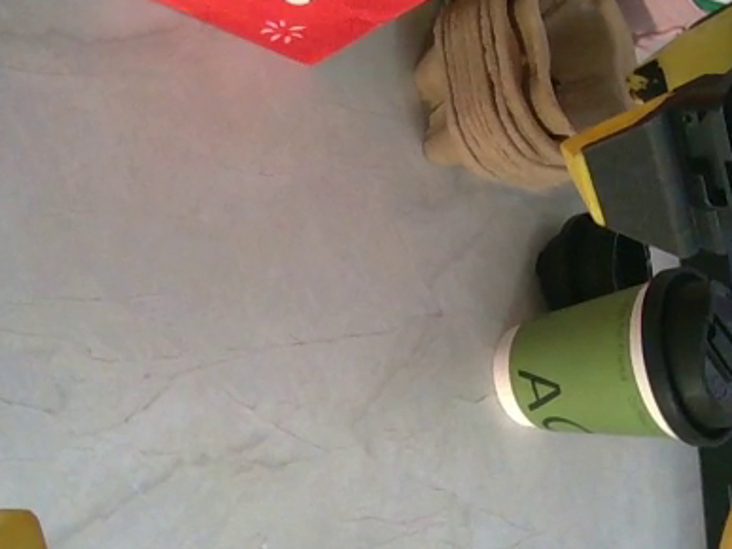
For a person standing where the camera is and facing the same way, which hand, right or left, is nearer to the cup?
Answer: right
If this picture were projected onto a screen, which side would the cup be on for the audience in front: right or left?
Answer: right
